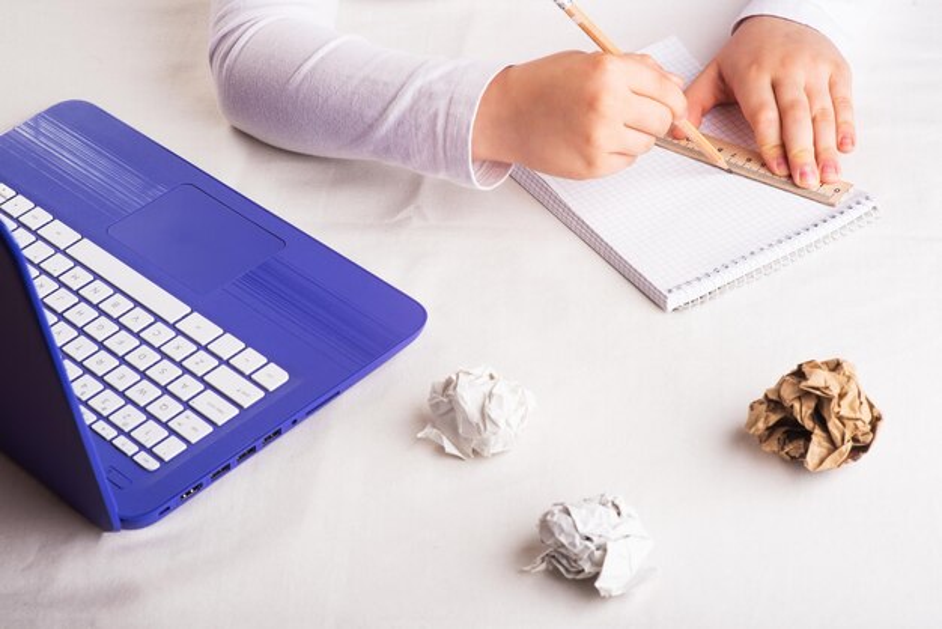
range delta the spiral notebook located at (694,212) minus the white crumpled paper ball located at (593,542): 6.1 inches.
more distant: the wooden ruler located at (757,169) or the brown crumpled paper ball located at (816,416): The wooden ruler.
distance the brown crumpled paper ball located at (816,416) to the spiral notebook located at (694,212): 6.2 inches.
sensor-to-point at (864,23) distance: 43.5 inches.
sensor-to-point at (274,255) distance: 38.0 inches.
